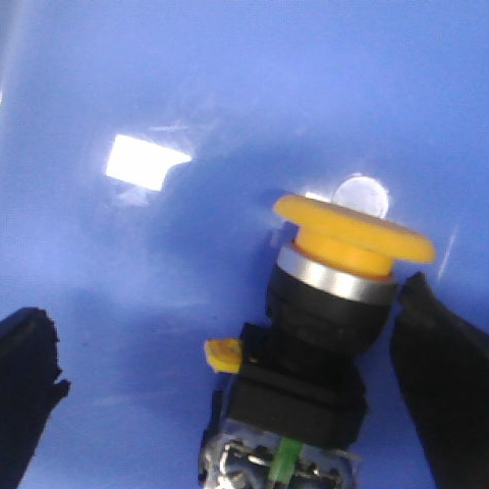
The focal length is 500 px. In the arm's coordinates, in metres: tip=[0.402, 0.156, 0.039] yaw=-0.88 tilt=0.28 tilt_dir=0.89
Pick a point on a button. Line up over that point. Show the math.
Button: at (325, 307)
Going straight down, the gripper lands at: (223, 355)
Offset right in the picture ≈ 0.024 m
Offset up in the picture ≈ 0.014 m
Picture right, in the arm's axes = (cos(yaw), sin(yaw)) = (cos(-0.88), sin(-0.88)) = (0.637, -0.771)
Picture up, in the arm's axes = (-sin(yaw), cos(yaw)) = (0.771, 0.637)
Move = offset right × picture right + offset up × picture up = 0.024 × (0.637, -0.771) + 0.014 × (0.771, 0.637) = (0.026, -0.010) m
Goal = tip + move = (0.402, 0.156) + (0.026, -0.010) = (0.428, 0.146) m
Distance to move = √(0.026² + (-0.010)²) = 0.028 m
Lined up before the move (within 0.02 m)? 0.028 ≥ 0.02, so no
